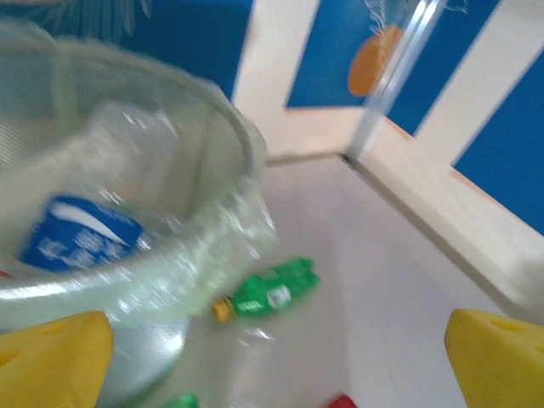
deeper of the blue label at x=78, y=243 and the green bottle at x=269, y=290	the green bottle
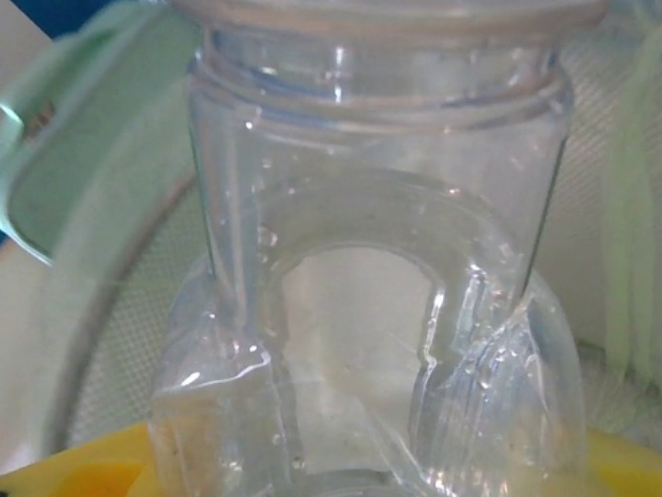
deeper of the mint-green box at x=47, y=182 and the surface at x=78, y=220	the mint-green box at x=47, y=182
